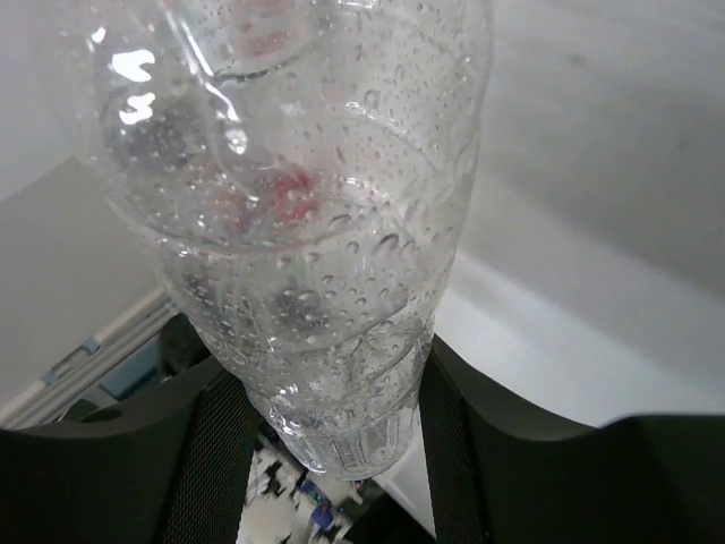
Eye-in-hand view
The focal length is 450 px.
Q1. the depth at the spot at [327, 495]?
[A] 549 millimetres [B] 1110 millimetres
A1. B

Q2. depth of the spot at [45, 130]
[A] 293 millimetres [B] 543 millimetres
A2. B

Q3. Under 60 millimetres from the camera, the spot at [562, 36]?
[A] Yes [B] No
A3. B

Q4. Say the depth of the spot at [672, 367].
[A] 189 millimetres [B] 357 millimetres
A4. A

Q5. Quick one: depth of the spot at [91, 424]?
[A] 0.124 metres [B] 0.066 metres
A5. B

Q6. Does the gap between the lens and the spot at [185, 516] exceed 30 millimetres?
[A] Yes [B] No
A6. A

